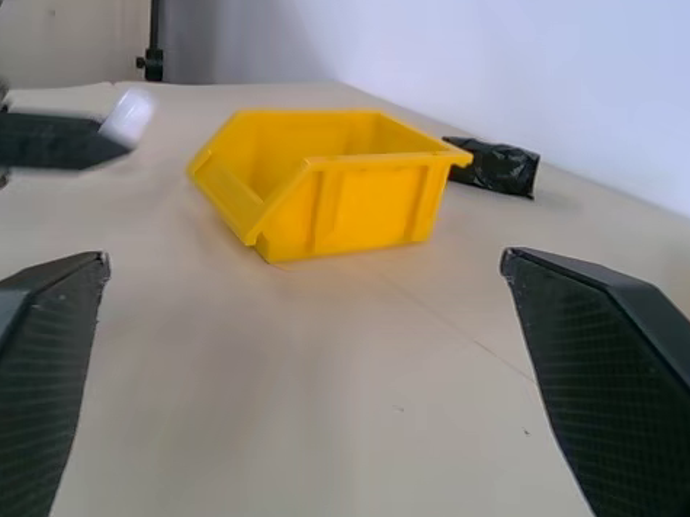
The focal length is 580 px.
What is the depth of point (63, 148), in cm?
27.2
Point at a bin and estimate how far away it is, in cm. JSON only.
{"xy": [324, 182], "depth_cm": 38.5}
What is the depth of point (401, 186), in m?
0.427
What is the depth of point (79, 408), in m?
0.088
